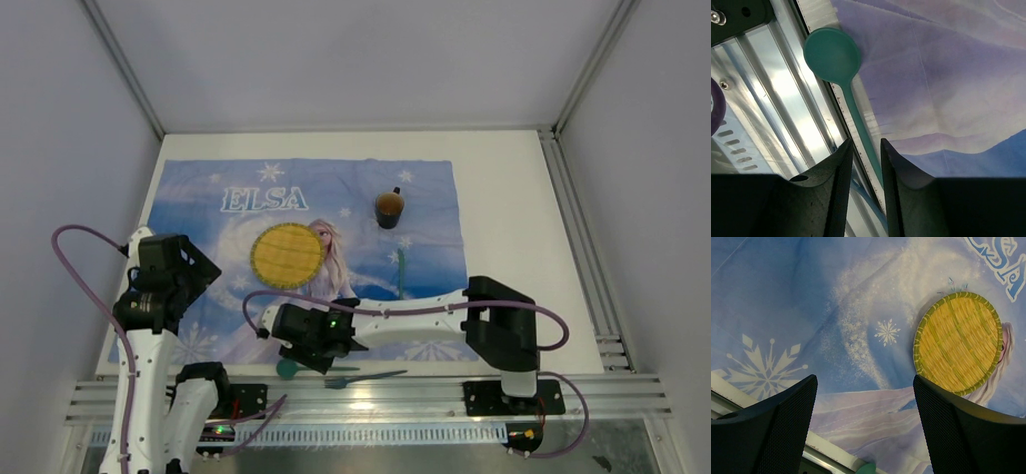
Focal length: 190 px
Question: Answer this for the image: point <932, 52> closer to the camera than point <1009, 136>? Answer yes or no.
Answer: yes

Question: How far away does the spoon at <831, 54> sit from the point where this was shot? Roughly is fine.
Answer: 0.14 m

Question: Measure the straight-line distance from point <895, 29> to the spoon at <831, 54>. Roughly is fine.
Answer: 0.05 m

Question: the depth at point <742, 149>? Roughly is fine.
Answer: 0.20 m

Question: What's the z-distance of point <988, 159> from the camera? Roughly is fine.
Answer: 0.18 m

